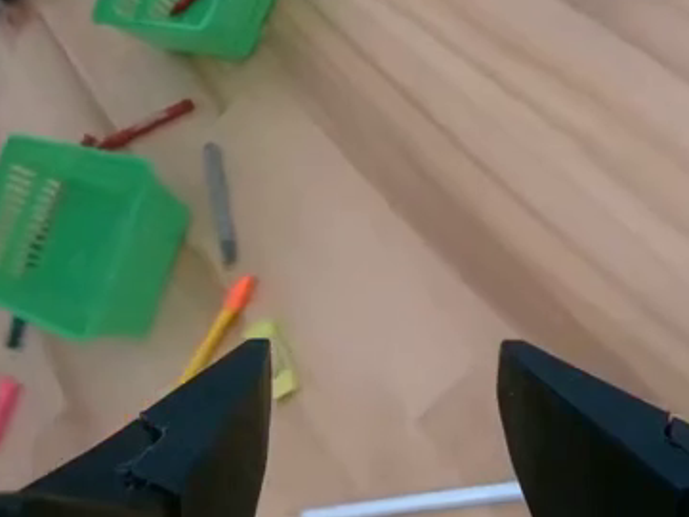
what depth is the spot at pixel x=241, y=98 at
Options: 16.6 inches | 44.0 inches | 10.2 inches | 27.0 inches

16.6 inches

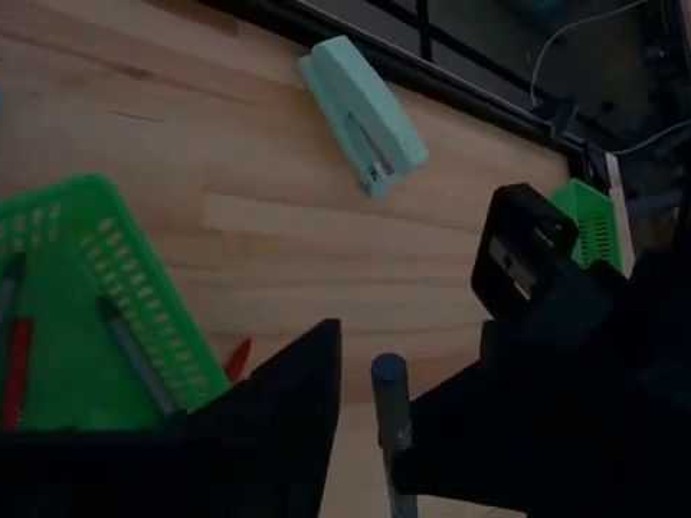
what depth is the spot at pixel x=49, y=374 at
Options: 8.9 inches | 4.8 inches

8.9 inches

